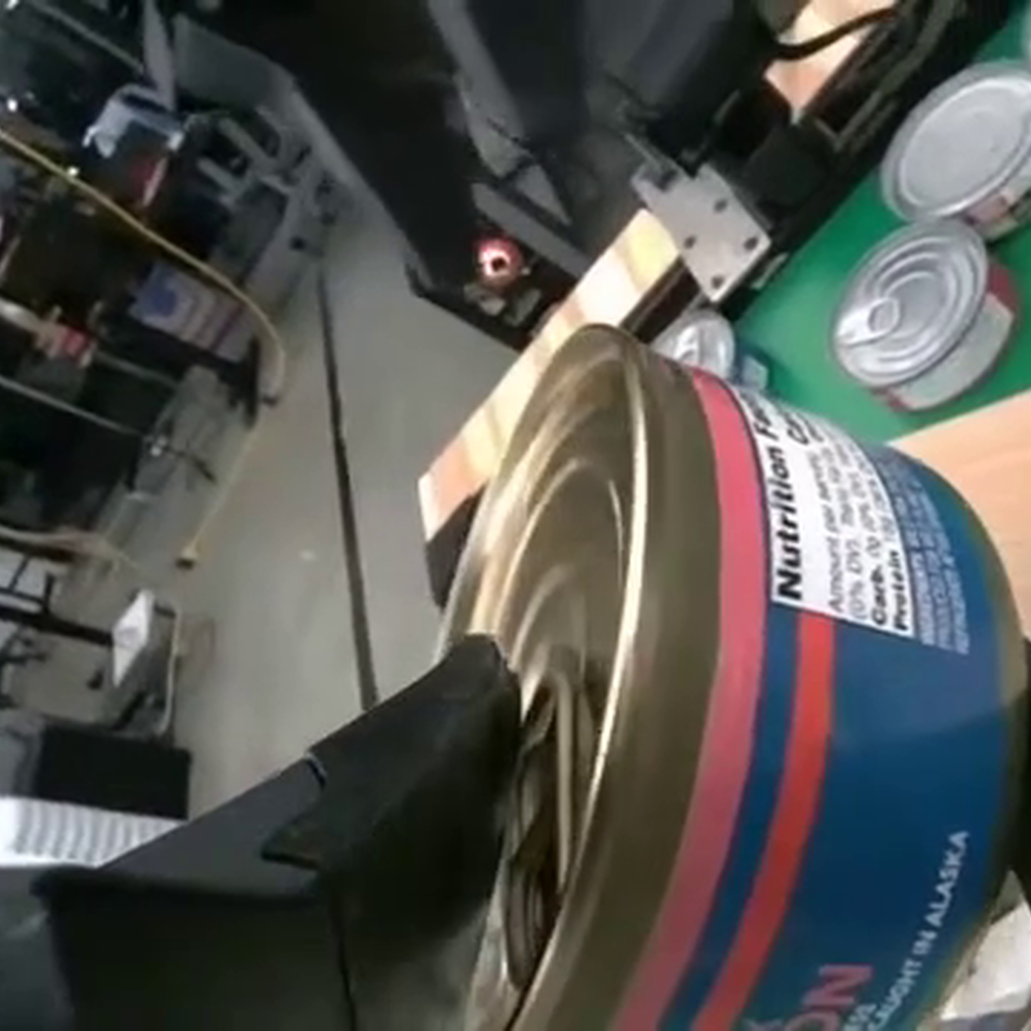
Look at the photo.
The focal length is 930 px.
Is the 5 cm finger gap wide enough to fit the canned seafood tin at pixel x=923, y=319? no
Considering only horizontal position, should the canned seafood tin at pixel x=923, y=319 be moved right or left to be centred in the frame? left
